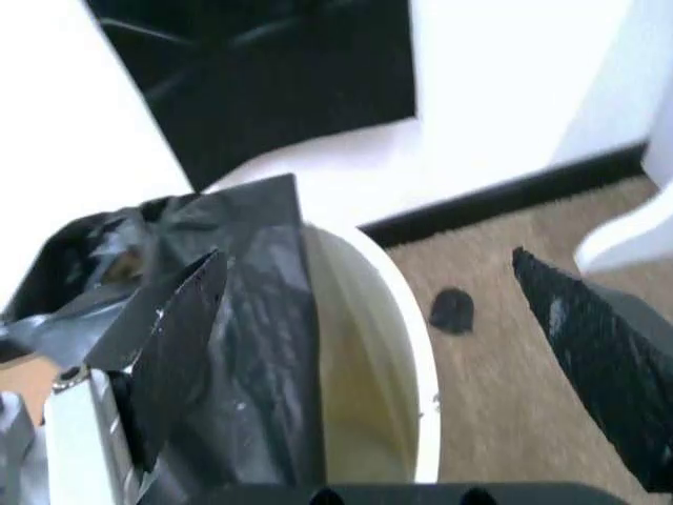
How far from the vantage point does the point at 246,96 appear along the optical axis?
408 mm

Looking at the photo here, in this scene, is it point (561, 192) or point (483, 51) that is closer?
point (483, 51)

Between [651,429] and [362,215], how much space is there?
19.27 inches

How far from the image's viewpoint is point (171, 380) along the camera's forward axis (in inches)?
3.46

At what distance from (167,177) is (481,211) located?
1.600ft

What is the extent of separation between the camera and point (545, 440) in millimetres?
405

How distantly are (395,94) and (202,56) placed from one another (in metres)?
0.22

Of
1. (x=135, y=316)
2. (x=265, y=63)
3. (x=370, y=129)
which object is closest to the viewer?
(x=135, y=316)

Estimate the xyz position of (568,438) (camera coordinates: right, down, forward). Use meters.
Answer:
(0.277, 0.163, 0.400)

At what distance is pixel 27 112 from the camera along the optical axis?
0.43 m

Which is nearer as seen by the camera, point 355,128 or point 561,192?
point 355,128

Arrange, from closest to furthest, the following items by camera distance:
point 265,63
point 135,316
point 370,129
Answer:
1. point 135,316
2. point 265,63
3. point 370,129

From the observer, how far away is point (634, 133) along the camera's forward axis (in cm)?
49.9

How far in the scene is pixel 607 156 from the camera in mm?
518

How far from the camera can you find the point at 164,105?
15.72 inches

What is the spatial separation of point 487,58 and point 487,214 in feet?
0.66

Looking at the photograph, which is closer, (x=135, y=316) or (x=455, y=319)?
(x=135, y=316)

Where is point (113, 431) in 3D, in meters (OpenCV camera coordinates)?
(-0.043, 0.026, 0.066)

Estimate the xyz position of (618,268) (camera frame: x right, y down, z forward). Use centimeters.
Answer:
(40.3, 1.5, 47.8)

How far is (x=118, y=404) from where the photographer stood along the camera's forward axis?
71mm

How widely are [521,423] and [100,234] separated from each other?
474 mm

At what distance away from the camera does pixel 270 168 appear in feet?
1.61

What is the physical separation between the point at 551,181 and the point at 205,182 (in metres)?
0.52
